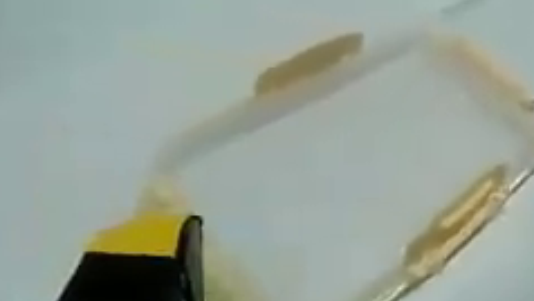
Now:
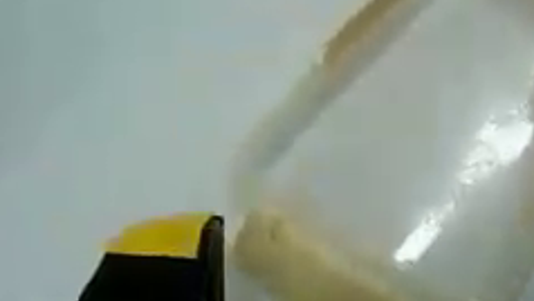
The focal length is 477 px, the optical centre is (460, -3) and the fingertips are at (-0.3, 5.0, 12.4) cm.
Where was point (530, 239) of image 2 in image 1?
[383, 293]
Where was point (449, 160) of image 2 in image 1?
[342, 208]
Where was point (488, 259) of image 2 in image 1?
[337, 298]
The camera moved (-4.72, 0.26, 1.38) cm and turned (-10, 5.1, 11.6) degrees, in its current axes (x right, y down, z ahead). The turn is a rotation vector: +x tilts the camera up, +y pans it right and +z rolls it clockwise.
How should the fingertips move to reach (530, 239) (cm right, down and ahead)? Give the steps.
In image 1: (383, 293)
Lens distortion: large, but it mostly cancels out here
With the camera's turn undone = (383, 293) rotated by (10, -5.1, -11.6) degrees = (397, 204)
Disparity in x = 397 − 530 = -133 px
Pixels from centre = 397 − 460 = -63 px
Depth = (focal length × move right − pixels from centre × move ahead) / disparity = (477 × (-4.72) − (-63) × 1.38) / (-133) = (-2251.44 − (-86.94)) / (-133) = -2164.5 / (-133) = 16.3 cm
Right of the camera ≈ 2.7 cm
Down from the camera ≈ 9.2 cm
From the fingertips = (right, down, depth) − fingertips = (2.7, 9.2, 16.3) − (-0.3, 5.0, 12.4) = (3.0, 4.2, 3.9) cm
Between the fingers? no
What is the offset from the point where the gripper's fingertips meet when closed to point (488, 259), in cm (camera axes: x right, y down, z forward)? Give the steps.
In image 1: (337, 298)
Lens distortion: too large to triangulate
Depth ≈ 14.6 cm
Right of the camera ≈ 1.0 cm
Down from the camera ≈ 9.0 cm
From the fingertips = (right, down, depth) − fingertips = (1.0, 9.0, 14.6) − (-0.3, 5.0, 12.4) = (1.3, 4.0, 2.2) cm
Between the fingers? no
